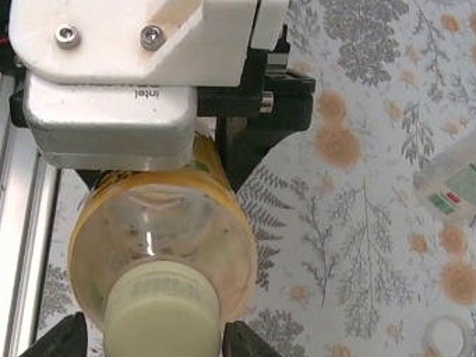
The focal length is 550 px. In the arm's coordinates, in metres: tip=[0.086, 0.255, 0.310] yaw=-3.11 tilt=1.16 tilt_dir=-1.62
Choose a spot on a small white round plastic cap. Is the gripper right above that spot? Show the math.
Small white round plastic cap: pixel (447, 335)
Going straight down, the gripper lands at: (154, 331)
Gap right in the picture ≈ 0.313 m
Gap up in the picture ≈ 0.052 m
Picture right, in the arm's axes = (cos(yaw), sin(yaw)) = (cos(-3.11), sin(-3.11)) = (-1.000, -0.032)
Picture up, in the arm's axes = (-sin(yaw), cos(yaw)) = (0.032, -1.000)
Move = gap right * picture right + gap up * picture up = 0.313 * (-1.000, -0.032) + 0.052 * (0.032, -1.000) = (-0.311, -0.062) m
Goal = tip + move = (0.086, 0.255) + (-0.311, -0.062) = (-0.225, 0.193) m
Distance to move = sqrt((-0.311)^2 + (-0.062)^2) = 0.317 m
Lined up (within 0.02 m)? 0.317 >= 0.02, so no
